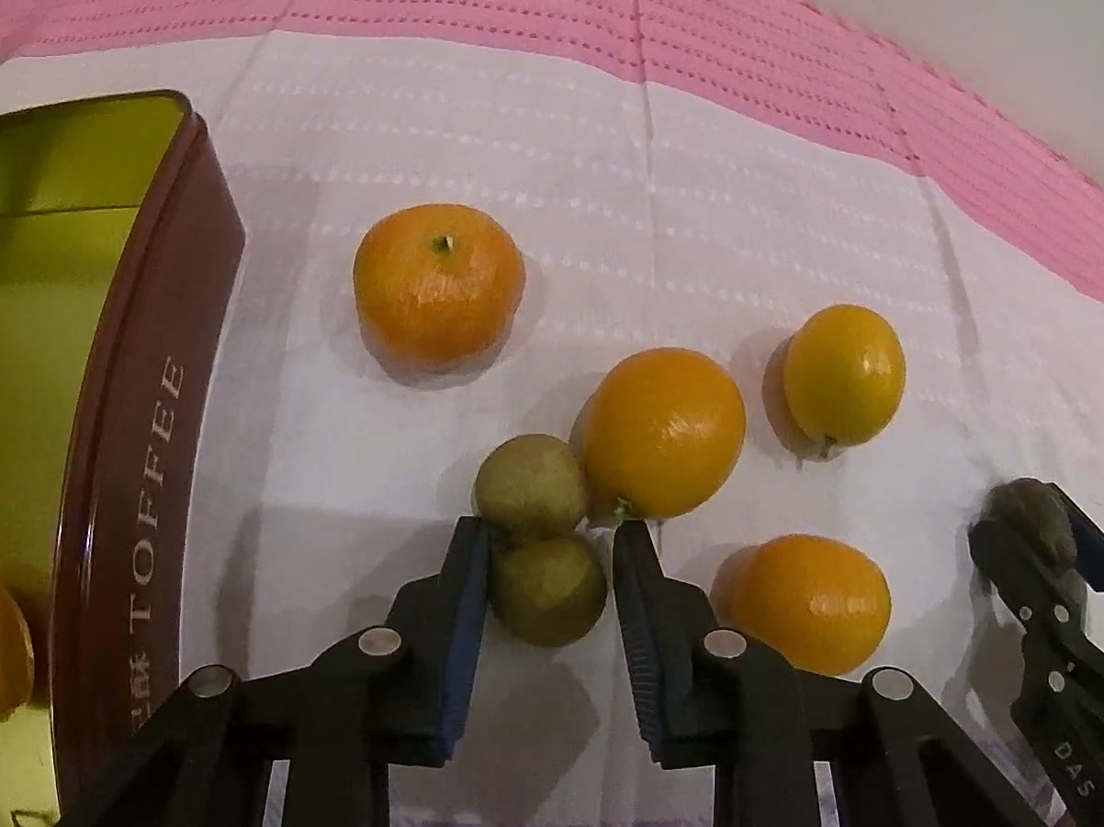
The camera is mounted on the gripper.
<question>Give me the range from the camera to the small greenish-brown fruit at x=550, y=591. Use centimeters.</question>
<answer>10.5 cm.</answer>
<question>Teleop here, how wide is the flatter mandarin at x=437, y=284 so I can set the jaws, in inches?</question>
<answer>1.5 in.</answer>
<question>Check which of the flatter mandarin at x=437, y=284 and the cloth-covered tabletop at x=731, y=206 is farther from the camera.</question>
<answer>The cloth-covered tabletop.</answer>
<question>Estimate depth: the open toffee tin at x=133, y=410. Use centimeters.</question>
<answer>8.8 cm.</answer>
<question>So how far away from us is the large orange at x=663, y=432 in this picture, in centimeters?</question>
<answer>11.0 cm.</answer>
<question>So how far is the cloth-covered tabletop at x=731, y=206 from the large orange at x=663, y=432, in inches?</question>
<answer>4.2 in.</answer>
